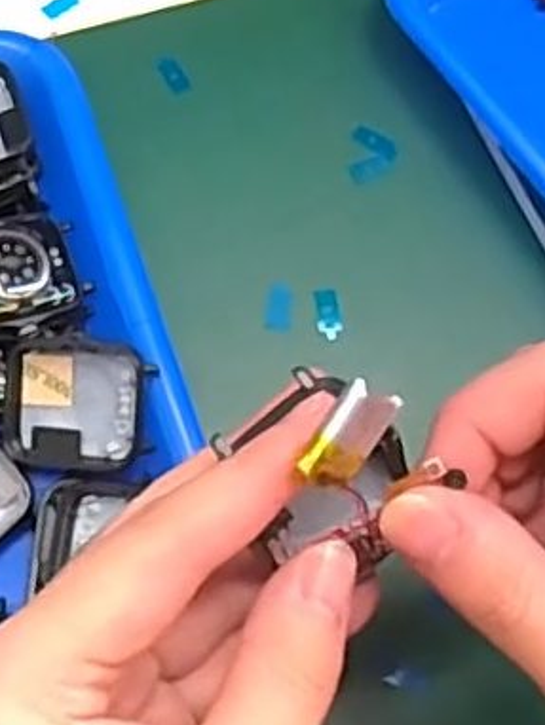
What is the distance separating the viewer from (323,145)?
1.282 feet

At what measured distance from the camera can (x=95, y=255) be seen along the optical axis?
0.342 m

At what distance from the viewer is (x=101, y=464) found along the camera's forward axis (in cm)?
32.6

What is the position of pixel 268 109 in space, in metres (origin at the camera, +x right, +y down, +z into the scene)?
(-0.001, -0.094, 0.392)

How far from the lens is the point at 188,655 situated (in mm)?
249

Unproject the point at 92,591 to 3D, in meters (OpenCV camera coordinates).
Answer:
(-0.034, 0.041, 0.208)

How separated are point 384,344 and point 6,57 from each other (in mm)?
160

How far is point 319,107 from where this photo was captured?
0.395 m

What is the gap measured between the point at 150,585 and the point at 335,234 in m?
0.197

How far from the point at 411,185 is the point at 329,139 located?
3.4 cm

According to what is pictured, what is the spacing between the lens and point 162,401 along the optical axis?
325 mm

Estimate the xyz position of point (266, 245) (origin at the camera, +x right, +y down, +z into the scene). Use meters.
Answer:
(-0.002, -0.041, 0.378)

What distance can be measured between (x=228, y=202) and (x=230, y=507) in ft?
0.631

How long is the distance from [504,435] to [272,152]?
0.603ft

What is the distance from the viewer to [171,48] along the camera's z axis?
397 millimetres

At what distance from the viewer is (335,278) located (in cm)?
37.4

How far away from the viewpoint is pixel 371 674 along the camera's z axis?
13.05 inches
